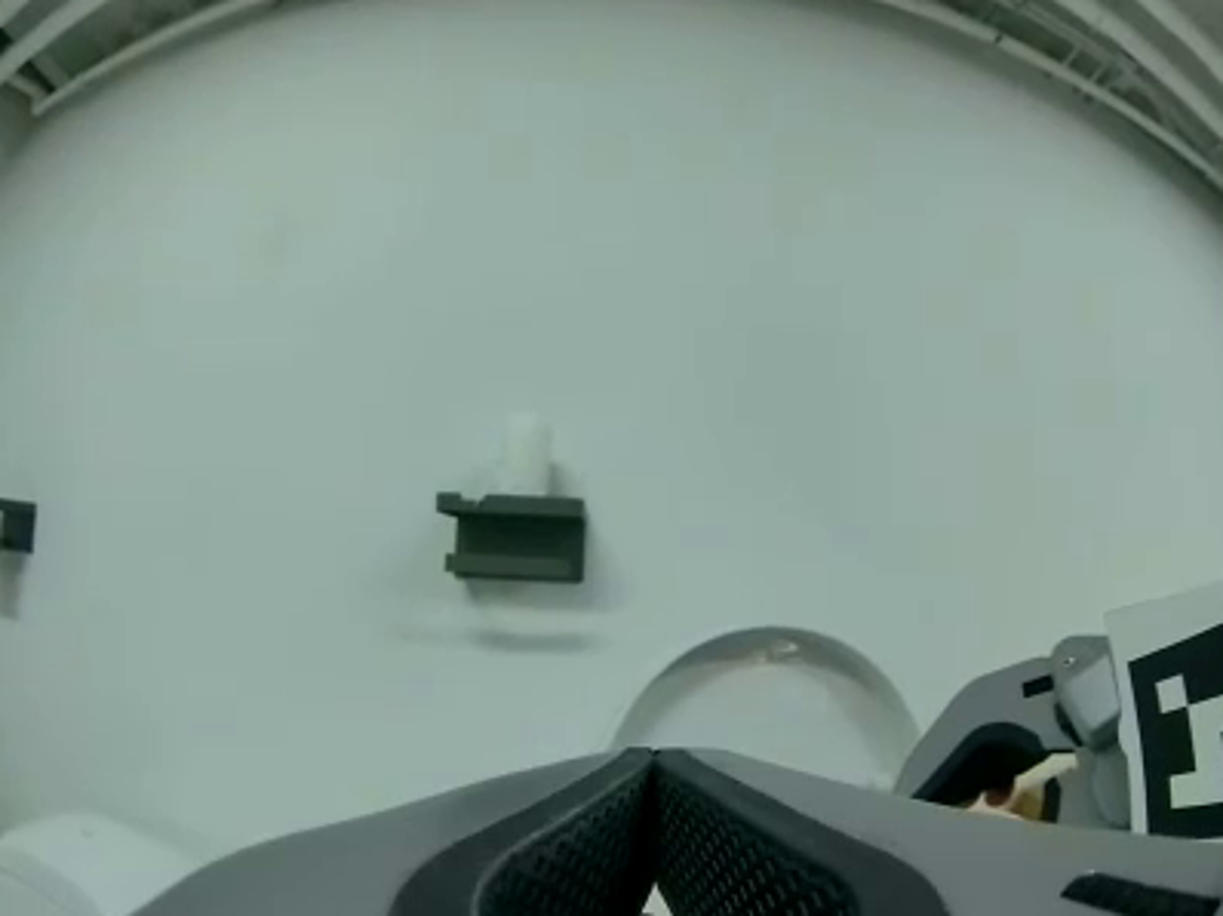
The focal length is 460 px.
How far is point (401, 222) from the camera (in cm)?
62.3
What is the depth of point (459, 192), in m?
0.637
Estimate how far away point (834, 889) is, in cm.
5.3
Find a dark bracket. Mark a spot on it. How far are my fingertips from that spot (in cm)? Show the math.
Where the fingertips would meet: at (671, 733), depth ≈ 11.0 cm
Dark bracket: at (511, 533), depth ≈ 57.2 cm
Ahead = object depth - fingertip depth = 57.2 - 11.0 = 46.2 cm
Right of the fingertips ≈ -16.9 cm
Down from the fingertips ≈ -3.8 cm
Straight-line distance = √(ahead² + right² + down²) = √(46.2² + (-16.9)² + (-3.8)²) = 49.3 cm
